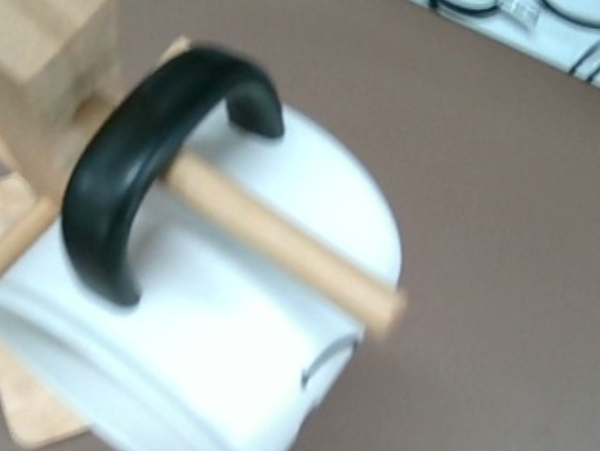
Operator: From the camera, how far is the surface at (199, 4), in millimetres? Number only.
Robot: 511
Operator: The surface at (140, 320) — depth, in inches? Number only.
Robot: 6.4
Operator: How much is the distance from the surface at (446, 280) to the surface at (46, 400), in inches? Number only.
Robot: 10.6
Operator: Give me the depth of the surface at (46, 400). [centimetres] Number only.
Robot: 42.4
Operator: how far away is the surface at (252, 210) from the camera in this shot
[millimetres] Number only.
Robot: 144
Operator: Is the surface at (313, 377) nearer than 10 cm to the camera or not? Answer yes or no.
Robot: No
